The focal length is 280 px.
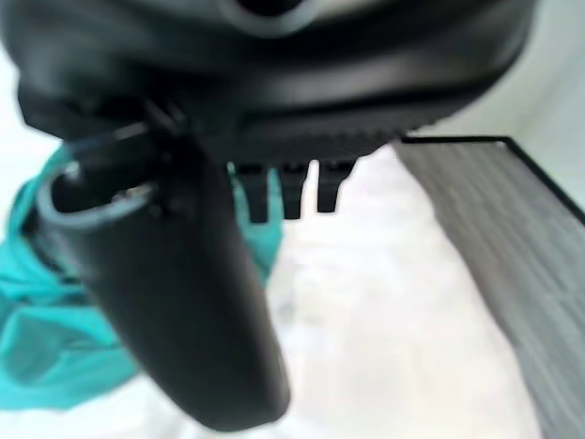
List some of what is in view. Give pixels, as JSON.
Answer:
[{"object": "teal garment", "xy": [38, 361]}]

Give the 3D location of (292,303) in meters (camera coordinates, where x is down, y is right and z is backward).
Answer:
(0.067, 0.000, -0.224)

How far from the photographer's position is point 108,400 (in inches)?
6.89

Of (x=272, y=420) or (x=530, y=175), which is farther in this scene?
(x=530, y=175)

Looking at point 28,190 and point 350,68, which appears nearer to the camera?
point 350,68

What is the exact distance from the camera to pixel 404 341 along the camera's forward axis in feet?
0.703

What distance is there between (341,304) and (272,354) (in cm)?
13.8

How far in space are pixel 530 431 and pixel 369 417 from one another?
11.9 cm

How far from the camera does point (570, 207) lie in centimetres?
133.4

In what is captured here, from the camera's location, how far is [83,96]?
5.1 cm

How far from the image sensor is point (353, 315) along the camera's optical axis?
0.729ft

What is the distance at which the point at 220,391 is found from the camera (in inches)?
3.41

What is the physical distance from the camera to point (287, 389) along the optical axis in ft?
0.372

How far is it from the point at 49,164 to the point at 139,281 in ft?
0.673

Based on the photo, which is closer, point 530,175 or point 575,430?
point 575,430

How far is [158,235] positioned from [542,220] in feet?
5.273

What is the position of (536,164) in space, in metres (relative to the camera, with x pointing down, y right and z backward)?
(-0.300, 1.348, -1.583)

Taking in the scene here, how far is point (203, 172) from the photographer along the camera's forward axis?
0.065 meters
